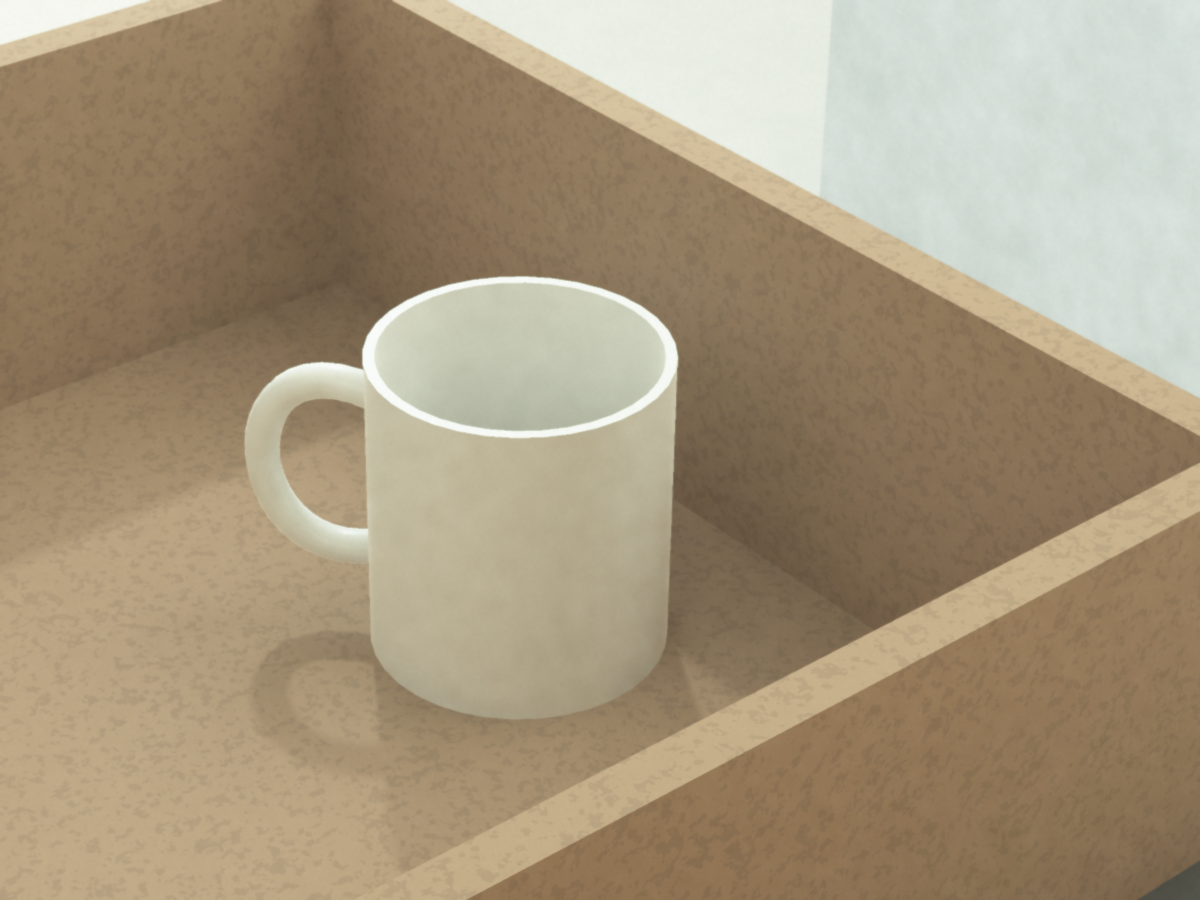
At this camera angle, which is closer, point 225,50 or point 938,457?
point 938,457

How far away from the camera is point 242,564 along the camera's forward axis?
0.878 m

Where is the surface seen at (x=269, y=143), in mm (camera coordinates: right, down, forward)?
(-109, -101, 975)

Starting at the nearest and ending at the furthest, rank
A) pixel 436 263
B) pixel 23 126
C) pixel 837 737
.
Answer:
pixel 837 737, pixel 23 126, pixel 436 263

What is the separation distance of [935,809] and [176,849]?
0.208 meters

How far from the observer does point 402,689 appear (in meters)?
0.828

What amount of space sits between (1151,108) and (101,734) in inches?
65.77

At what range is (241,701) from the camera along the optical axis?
0.822 meters

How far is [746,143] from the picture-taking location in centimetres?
292.2

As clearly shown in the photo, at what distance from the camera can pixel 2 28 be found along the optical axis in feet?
6.635

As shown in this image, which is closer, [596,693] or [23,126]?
[596,693]

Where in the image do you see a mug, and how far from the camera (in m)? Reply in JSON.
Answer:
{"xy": [499, 517], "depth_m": 0.782}

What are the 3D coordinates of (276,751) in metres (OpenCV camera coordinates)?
(-0.088, 0.082, 0.804)

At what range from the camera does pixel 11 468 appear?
36.23 inches

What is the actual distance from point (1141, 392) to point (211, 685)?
0.889 ft

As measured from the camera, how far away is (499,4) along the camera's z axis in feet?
10.474

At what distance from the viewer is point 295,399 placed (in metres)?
0.821

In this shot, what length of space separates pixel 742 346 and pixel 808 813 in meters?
0.240
